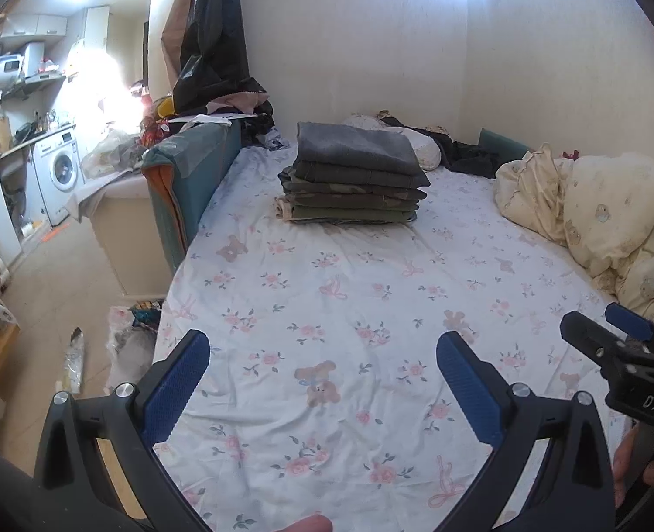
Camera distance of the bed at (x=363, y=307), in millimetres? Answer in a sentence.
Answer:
Seen from the camera, the bed at (x=363, y=307) lies at a depth of 411 millimetres.
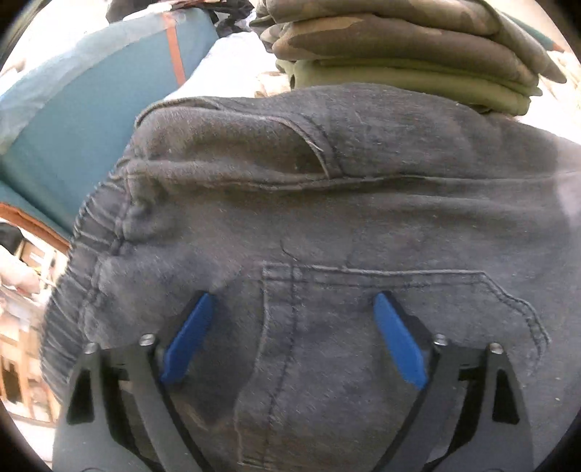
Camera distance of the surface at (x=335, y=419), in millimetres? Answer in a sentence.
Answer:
Seen from the camera, the surface at (x=335, y=419) lies at a depth of 77 millimetres.
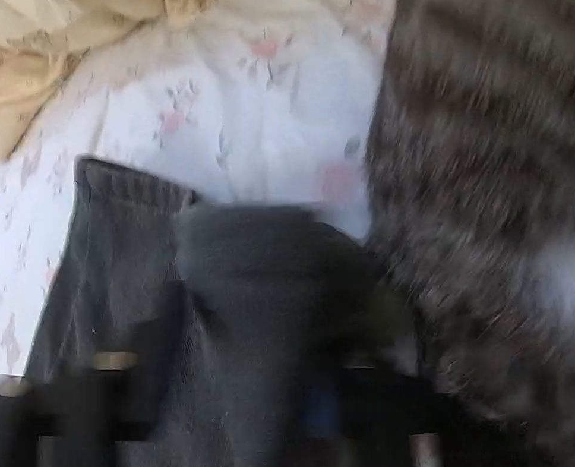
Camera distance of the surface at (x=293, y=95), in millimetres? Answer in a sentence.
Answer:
Seen from the camera, the surface at (x=293, y=95) lies at a depth of 168 millimetres.
